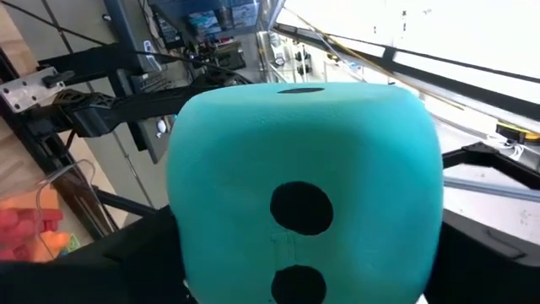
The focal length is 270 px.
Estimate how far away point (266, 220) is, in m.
0.073
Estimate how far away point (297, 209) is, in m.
0.072
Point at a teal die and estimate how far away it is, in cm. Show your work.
Location: (305, 167)
Edges: (169, 193), (442, 193)
Size in pixels = 442 - 169 = 273 px
True size ~ 7.3 cm
Depth = focal length * true size / size in pixels = 270 * 7.3 / 273 = 7.2 cm
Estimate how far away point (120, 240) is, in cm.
6.7
